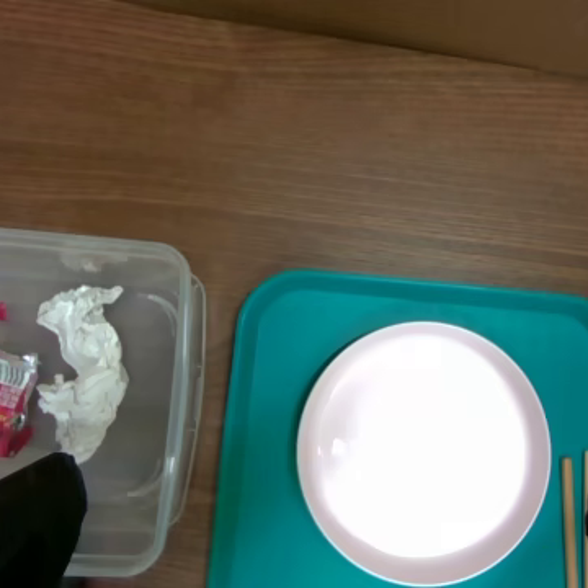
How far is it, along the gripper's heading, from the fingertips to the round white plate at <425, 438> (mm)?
It's 242 millimetres.
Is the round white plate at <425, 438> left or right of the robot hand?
Right for the round white plate at <425, 438>.
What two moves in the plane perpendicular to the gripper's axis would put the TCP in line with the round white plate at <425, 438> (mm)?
It's 66 millimetres right and 202 millimetres down in the gripper's frame.
